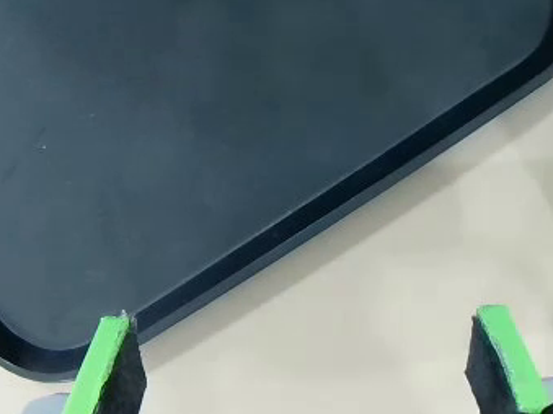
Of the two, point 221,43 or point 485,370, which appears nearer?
point 485,370

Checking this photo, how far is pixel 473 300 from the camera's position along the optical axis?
243 millimetres

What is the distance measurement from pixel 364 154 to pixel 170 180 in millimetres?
87

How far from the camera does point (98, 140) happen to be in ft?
0.88

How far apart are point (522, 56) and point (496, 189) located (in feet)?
0.20

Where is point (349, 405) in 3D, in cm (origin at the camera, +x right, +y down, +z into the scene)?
(3.1, 8.7, 24.9)

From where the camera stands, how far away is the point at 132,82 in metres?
0.27

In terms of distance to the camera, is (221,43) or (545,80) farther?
(221,43)

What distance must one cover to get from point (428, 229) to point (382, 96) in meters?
0.06

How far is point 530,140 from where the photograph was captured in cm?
24.1

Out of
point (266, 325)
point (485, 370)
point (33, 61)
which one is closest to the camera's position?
point (485, 370)

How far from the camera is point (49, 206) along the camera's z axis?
0.27 m

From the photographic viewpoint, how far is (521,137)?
24.2 cm

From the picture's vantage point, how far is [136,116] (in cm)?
26.6

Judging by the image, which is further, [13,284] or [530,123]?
[13,284]

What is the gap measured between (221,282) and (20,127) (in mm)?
130

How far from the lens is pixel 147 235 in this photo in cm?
26.3

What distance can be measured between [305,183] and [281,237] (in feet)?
0.08

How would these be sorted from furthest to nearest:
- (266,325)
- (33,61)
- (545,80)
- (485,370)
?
1. (33,61)
2. (266,325)
3. (545,80)
4. (485,370)

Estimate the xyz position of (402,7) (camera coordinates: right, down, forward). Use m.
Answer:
(0.056, -0.089, 0.250)

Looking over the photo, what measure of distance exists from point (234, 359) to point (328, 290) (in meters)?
0.05

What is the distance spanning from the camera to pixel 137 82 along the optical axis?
0.27 meters

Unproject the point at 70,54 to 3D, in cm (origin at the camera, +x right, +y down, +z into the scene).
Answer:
(-10.2, -7.4, 27.3)
